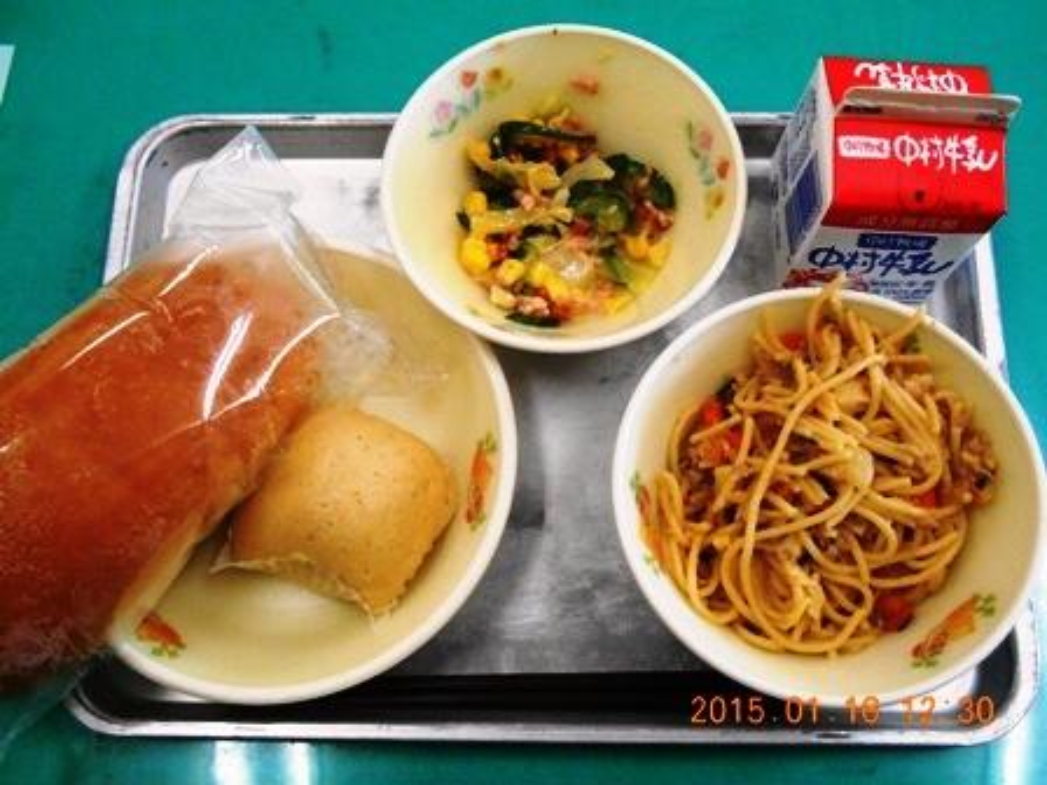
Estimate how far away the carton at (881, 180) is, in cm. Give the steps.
Opposite edges: (898, 60), (900, 301)
True size ≈ 8.7 cm
Apparent size = √((900 − 898)² + (301 − 60)²) = 241 px
Focal length ≈ 1240 px
Distance = focal length × true size ÷ apparent size = 1240 × 8.7 ÷ 241 = 44.8 cm
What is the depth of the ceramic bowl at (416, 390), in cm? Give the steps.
Opposite edges: (392, 264), (163, 685)
True size ≈ 17.0 cm
Apparent size = √((392 − 163)² + (685 − 264)²) = 479 px
Distance = focal length × true size ÷ apparent size = 1240 × 17.0 ÷ 479 = 44.0 cm
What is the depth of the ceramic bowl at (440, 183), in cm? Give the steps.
Opposite edges: (380, 187), (747, 187)
True size ≈ 13.8 cm
Apparent size = 747 − 380 = 367 px
Distance = focal length × true size ÷ apparent size = 1240 × 13.8 ÷ 367 = 46.6 cm
